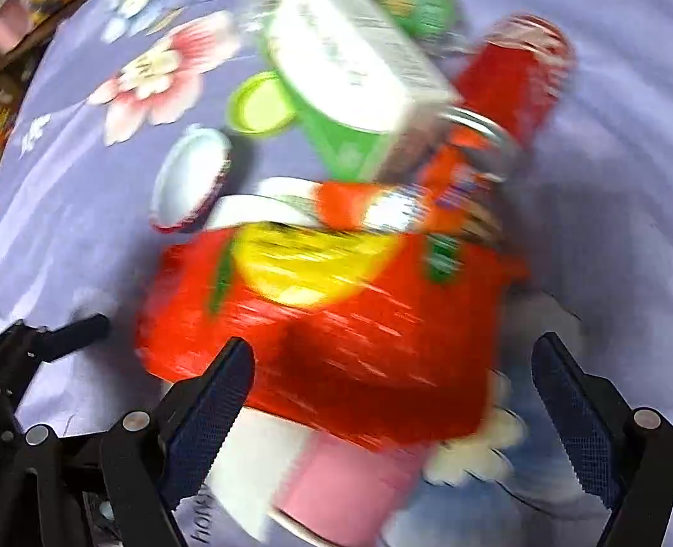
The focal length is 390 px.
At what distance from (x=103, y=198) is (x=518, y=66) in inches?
12.55

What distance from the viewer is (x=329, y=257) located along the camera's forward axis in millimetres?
149

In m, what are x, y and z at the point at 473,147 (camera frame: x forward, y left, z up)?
(0.164, -0.062, 0.058)

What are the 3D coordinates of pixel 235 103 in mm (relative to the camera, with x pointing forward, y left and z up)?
(258, 77, 120)

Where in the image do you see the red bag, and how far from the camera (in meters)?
[336,336], 0.136 meters

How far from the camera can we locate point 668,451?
0.05 meters

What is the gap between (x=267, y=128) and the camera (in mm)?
243

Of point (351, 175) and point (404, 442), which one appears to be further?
point (351, 175)

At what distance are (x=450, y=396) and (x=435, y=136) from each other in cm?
12.2

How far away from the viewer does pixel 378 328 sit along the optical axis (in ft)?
0.43

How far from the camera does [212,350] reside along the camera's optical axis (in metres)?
0.15

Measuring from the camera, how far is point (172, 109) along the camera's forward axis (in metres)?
0.29

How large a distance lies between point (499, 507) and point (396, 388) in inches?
4.20

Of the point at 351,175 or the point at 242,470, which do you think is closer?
the point at 242,470

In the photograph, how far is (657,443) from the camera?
0.176ft

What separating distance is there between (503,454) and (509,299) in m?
0.08

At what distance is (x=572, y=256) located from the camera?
181 millimetres

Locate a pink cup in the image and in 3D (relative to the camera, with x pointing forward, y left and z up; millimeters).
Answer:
[349, 495], at (128, -2, -82)
